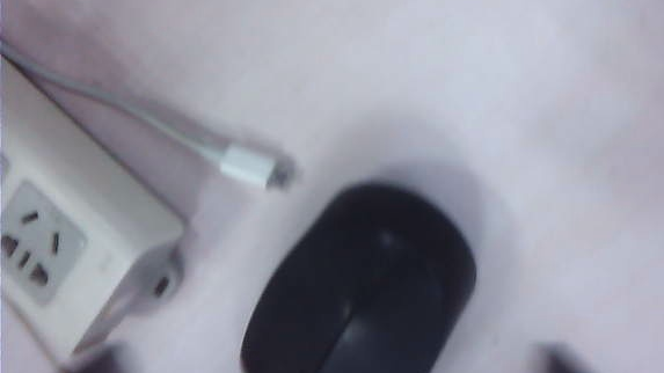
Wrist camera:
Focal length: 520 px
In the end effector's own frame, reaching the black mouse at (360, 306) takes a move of 0.3 cm to the right, 4.5 cm down and 5.3 cm forward.
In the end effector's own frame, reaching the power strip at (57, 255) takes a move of 10.8 cm to the left, 5.0 cm down and 8.1 cm forward.
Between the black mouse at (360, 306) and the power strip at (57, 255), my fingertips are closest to the black mouse.
